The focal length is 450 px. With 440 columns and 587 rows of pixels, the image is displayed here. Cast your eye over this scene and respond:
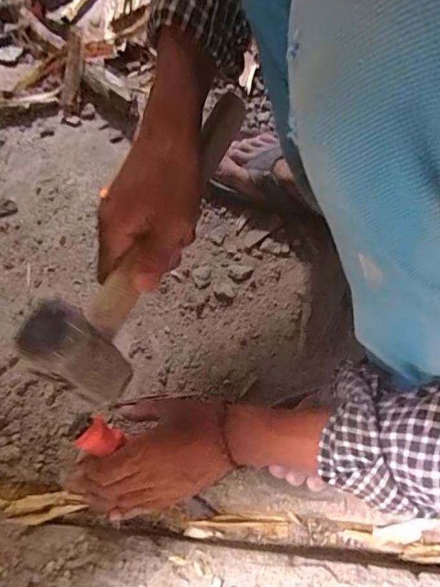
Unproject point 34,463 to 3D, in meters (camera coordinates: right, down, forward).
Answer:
(-0.189, 0.177, 0.450)

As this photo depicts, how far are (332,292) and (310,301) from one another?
36mm

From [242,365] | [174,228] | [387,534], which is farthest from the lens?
[242,365]

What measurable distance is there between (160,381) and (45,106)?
476 mm

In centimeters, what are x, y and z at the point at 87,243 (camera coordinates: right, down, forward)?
(-16.7, -5.7, 60.4)

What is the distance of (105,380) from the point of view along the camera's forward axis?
1.090 ft

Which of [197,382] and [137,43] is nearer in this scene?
[197,382]

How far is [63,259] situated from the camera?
0.594 metres

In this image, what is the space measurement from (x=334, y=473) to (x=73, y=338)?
208mm

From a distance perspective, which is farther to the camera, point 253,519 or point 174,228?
point 253,519

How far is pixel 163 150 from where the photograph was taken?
34.1 cm

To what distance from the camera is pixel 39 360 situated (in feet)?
0.939

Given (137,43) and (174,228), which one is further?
(137,43)

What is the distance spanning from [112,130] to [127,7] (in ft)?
0.919

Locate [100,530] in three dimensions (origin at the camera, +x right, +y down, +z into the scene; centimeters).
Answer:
(-11.2, 22.7, 40.3)

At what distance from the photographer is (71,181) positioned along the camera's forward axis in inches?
26.01

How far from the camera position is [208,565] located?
1.246ft

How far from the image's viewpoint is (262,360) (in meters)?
0.505

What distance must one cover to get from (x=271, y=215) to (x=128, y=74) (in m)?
0.346

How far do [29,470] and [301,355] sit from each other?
12.35 inches

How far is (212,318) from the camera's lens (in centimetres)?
53.8

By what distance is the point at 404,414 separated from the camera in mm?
289

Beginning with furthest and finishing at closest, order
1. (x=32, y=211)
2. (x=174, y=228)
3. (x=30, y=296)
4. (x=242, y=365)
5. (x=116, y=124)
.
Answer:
1. (x=116, y=124)
2. (x=32, y=211)
3. (x=30, y=296)
4. (x=242, y=365)
5. (x=174, y=228)
